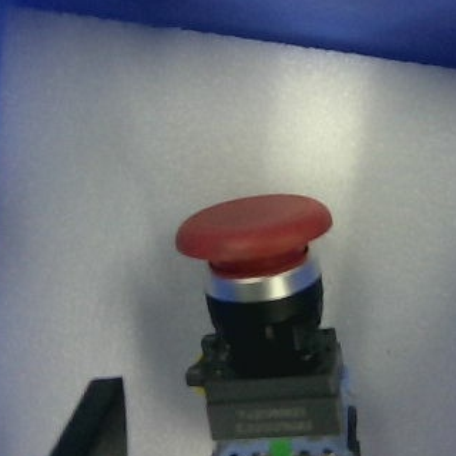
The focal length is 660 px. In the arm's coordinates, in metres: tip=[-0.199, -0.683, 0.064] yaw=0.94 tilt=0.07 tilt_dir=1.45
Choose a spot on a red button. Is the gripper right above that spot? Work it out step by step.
Red button: pixel (260, 235)
Going straight down, the gripper lands at: (309, 395)
Error right in the picture ≈ -0.012 m
Error up in the picture ≈ 0.040 m
Picture right, in the arm's axes = (cos(yaw), sin(yaw)) = (cos(0.94), sin(0.94)) = (0.590, 0.808)
Picture up, in the arm's axes = (-sin(yaw), cos(yaw)) = (-0.808, 0.590)
Move = error right × picture right + error up × picture up = -0.012 × (0.590, 0.808) + 0.040 × (-0.808, 0.590) = (-0.039, 0.014) m
Target = tip + move = (-0.199, -0.683) + (-0.039, 0.014) = (-0.238, -0.669) m
Length of the move = √((-0.039)² + 0.014²) = 0.041 m
Lined up (within 0.02 m)? 0.041 ≥ 0.02, so no
